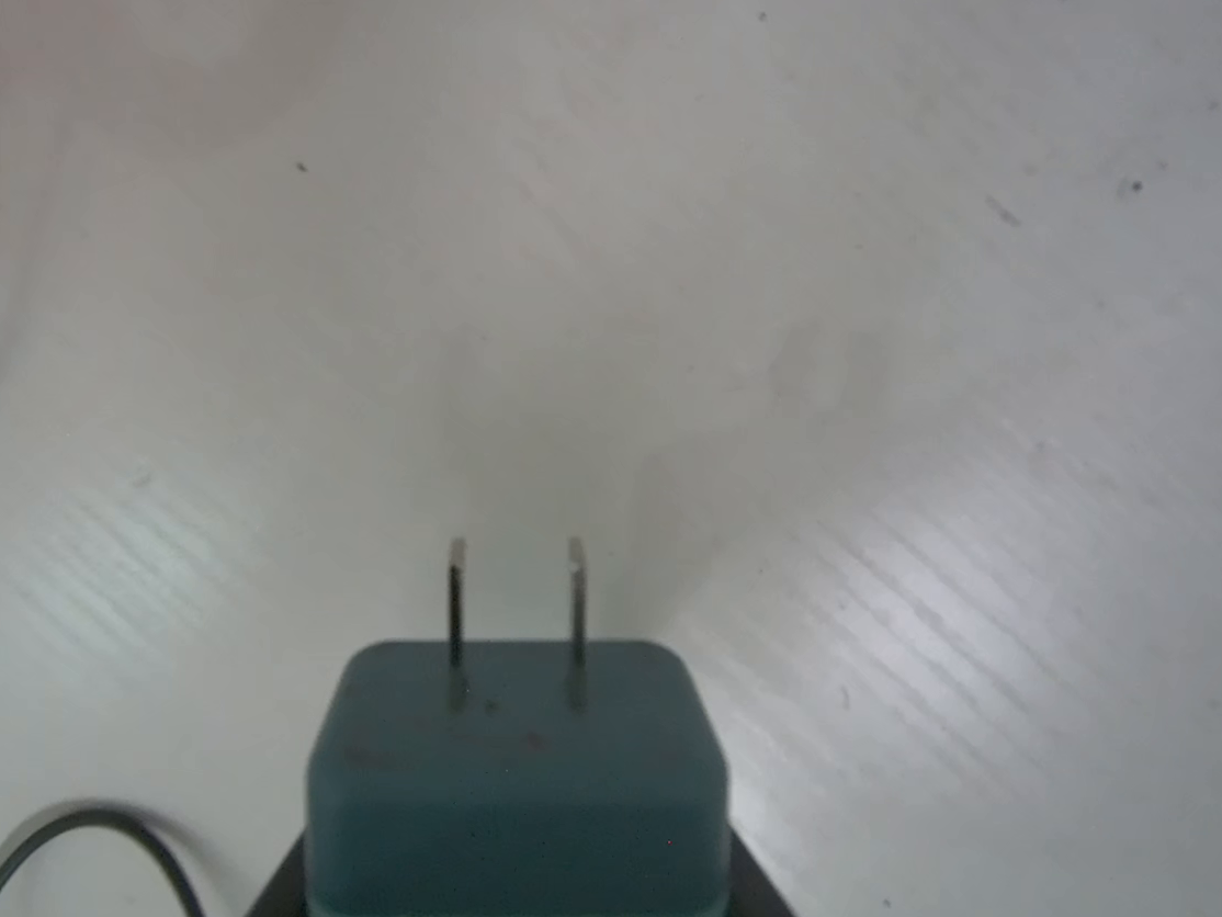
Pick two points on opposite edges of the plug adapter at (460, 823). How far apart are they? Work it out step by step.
Physical size ≈ 3.9 cm
Edge pixels: (305, 823), (730, 823)
Size in pixels = 730 − 305 = 425 px
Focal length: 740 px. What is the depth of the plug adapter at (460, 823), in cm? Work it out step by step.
Distance = focal length × physical size / size in pixels = 740 × 3.9 / 425 = 6.8 cm
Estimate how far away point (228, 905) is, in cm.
15.2
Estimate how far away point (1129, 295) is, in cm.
11.2
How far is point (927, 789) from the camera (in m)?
0.126
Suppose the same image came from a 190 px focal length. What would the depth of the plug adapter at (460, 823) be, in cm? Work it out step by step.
Distance = focal length × physical size / size in pixels = 190 × 3.9 / 425 = 1.7 cm
